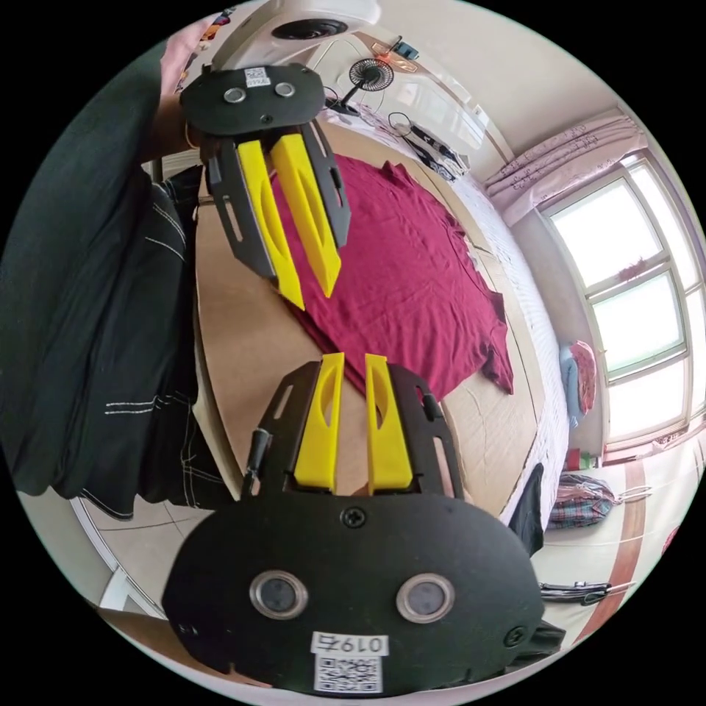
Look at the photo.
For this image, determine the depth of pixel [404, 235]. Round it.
around 0.42 m

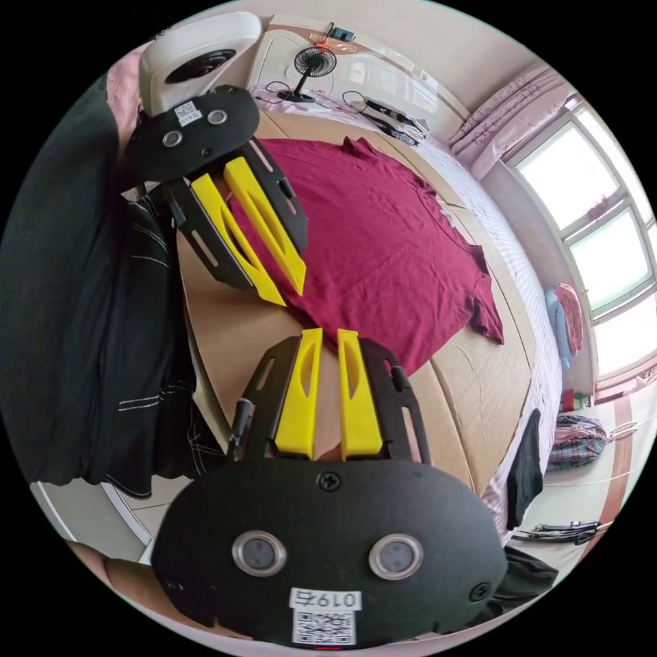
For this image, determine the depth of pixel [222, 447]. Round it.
around 0.18 m

